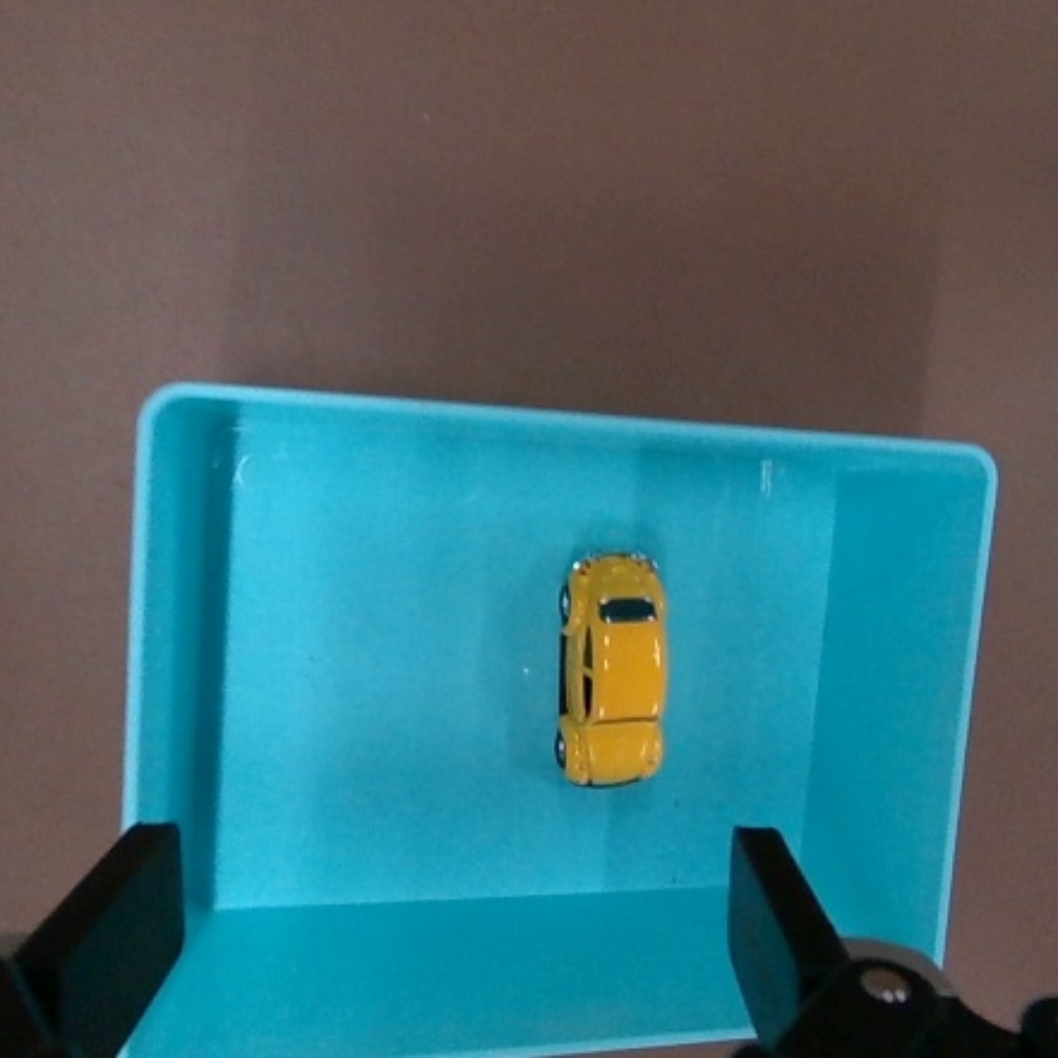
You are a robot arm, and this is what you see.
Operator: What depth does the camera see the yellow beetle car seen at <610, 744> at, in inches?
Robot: 15.7 inches.
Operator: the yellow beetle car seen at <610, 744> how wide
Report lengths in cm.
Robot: 4.7 centimeters.
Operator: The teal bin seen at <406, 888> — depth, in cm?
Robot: 42.5 centimeters.
